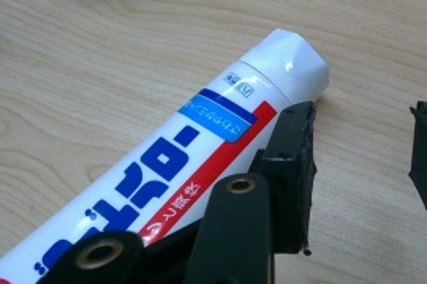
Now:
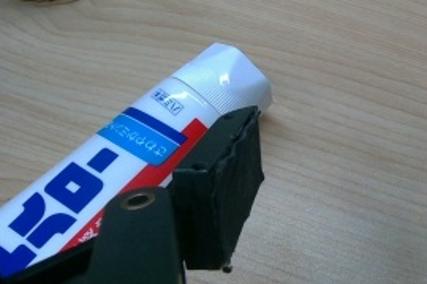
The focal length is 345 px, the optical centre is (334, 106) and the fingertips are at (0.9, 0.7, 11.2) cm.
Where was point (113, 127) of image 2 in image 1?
[192, 106]
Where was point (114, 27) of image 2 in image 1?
[177, 10]
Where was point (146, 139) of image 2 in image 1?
[222, 119]
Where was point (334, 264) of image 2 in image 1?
[386, 236]
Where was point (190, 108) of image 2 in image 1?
[260, 91]
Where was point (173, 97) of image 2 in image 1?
[244, 80]
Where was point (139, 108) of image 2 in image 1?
[213, 89]
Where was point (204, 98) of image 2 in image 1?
[272, 82]
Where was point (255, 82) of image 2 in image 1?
[316, 68]
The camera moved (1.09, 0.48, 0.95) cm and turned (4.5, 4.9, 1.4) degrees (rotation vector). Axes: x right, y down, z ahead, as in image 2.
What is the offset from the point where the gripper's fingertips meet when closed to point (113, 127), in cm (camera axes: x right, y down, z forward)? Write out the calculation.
Match in image 1: (192, 106)
Lens distortion: small
With the camera's turn undone = (192, 106) rotated by (-4.5, -4.9, -1.4) degrees = (156, 138)
Shift in x = 156 - 113 = 43 px
Pixels from centre = 156 - 334 = -178 px
Depth = (focal length * move right - pixels from centre * move ahead) / shift = (345 * 1.09 - (-178) * 0.95) / 43 = (376.05 - (-169.1)) / 43 = 545.15 / 43 = 12.7 cm
Right of the camera = (x - centre x) * depth / focal length = (113 - 334) * 12.7 / 345 = -8.1 cm
Down from the camera = (y - centre y) * depth / focal length = (127 - 106) * 12.7 / 345 = 0.8 cm
Offset = (right, down, depth) - fingertips = (-8.1, 0.8, 12.7) - (0.9, 0.7, 11.2) = (-9.0, 0.1, 1.5) cm
Between the fingers? no
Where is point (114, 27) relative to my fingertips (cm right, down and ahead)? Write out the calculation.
Match in image 1: (177, 10)
Lens distortion: small
With the camera's turn undone = (177, 10) rotated by (-4.5, -4.9, -1.4) degrees = (141, 39)
Shift in x = 141 - 114 = 27 px
Pixels from centre = 141 - 334 = -193 px
Depth = (focal length * move right - pixels from centre * move ahead) / shift = (345 * 1.09 - (-193) * 0.95) / 27 = (376.05 - (-183.35)) / 27 = 559.4 / 27 = 20.7 cm
Right of the camera = (x - centre x) * depth / focal length = (114 - 334) * 20.7 / 345 = -13.2 cm
Down from the camera = (y - centre y) * depth / focal length = (27 - 106) * 20.7 / 345 = -4.7 cm
Offset = (right, down, depth) - fingertips = (-13.2, -4.7, 20.7) - (0.9, 0.7, 11.2) = (-14.1, -5.4, 9.5) cm
Between the fingers? no
